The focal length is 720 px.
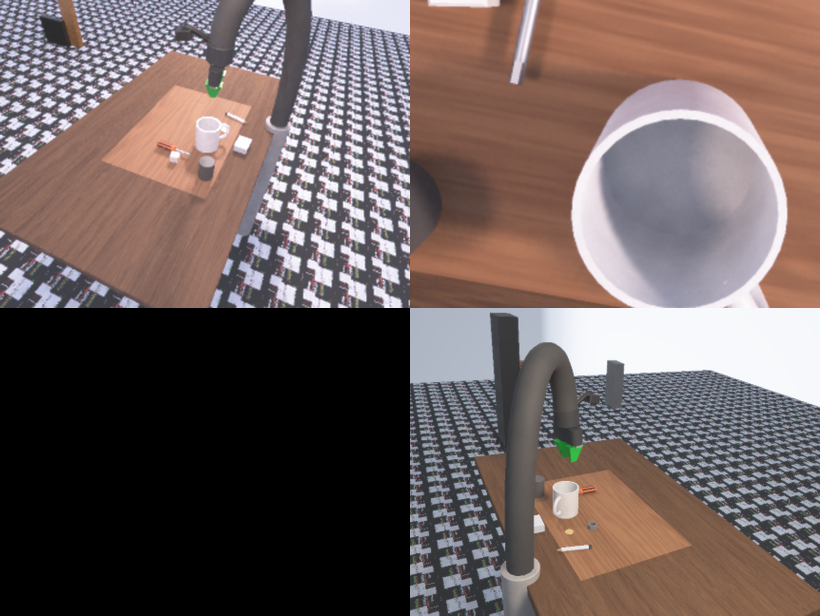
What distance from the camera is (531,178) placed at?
13.47 inches

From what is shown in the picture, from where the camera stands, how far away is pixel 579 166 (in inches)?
13.34

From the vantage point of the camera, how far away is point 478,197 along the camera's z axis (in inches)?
13.62

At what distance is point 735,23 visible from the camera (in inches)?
12.53

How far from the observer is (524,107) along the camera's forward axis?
0.335 metres

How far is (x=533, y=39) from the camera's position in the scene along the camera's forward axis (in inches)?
12.90

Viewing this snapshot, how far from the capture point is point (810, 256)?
0.339m
